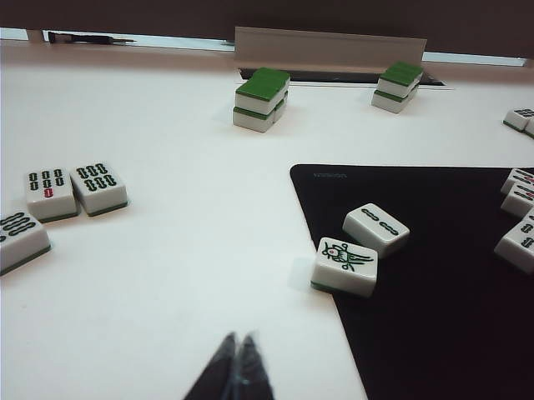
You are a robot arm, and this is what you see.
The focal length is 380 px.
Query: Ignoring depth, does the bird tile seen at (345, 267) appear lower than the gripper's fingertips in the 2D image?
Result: no
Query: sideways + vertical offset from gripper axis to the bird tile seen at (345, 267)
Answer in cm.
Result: 5.7 centimetres right and 8.8 centimetres down
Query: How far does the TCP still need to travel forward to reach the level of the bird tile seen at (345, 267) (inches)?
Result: 5.7 inches
